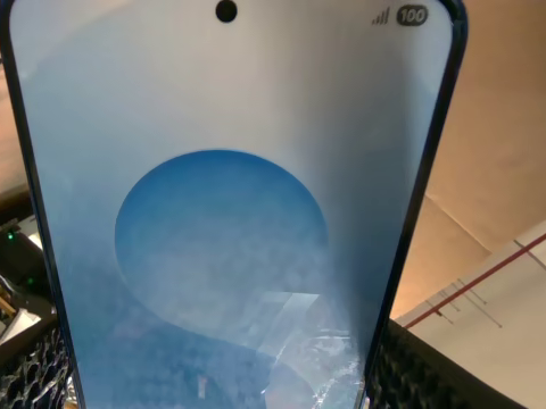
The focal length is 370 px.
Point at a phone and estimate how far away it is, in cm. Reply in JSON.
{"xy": [231, 119], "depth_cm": 6.9}
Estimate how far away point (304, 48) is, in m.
0.063
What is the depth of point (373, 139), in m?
0.069
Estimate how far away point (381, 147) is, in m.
0.070
